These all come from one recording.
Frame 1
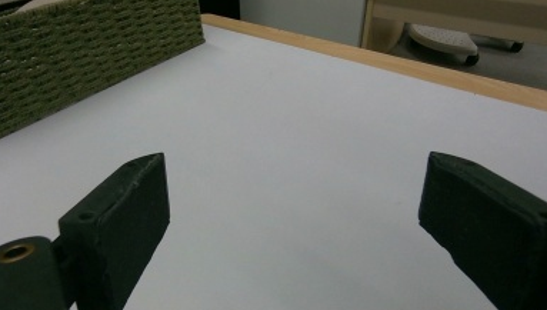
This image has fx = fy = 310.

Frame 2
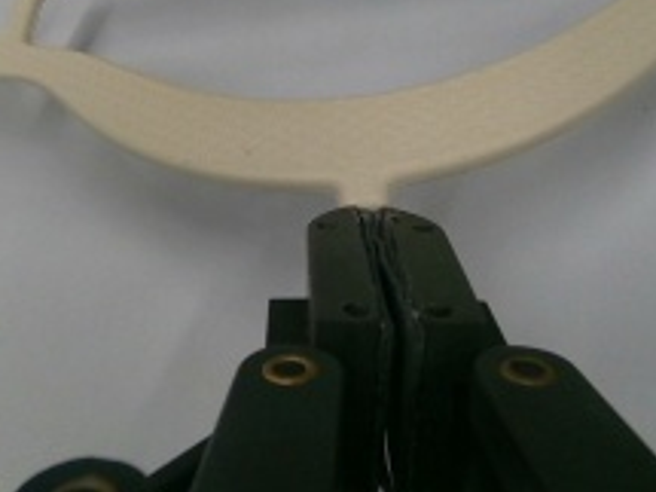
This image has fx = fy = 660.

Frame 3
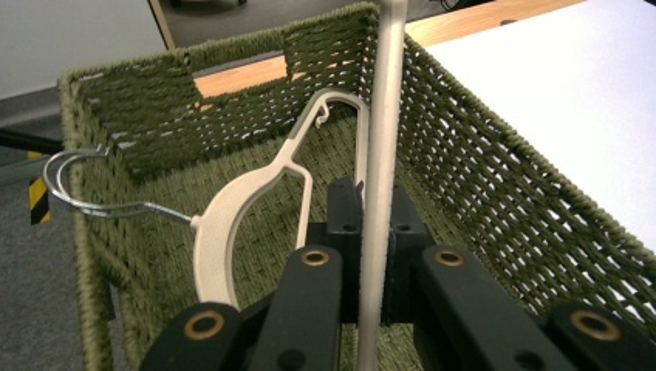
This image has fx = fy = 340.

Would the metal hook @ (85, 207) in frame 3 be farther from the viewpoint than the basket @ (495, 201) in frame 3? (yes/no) No
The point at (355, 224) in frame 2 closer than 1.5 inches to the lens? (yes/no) No
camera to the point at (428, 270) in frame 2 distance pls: Around 3.3 inches
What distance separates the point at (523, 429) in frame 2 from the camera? Around 2.5 inches
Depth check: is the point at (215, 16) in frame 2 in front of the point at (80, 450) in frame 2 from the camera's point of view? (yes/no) No
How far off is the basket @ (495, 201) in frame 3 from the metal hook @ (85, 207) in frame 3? Around 10.3 inches
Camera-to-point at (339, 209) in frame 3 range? Around 3.7 inches
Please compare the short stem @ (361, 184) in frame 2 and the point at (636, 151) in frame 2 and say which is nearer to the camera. The short stem @ (361, 184) in frame 2
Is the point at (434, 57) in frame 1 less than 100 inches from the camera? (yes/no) Yes
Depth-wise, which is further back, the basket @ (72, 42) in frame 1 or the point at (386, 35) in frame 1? The point at (386, 35) in frame 1
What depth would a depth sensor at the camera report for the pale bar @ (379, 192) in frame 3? Around 2.7 inches
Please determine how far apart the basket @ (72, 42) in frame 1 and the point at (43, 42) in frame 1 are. Around 1.2 inches
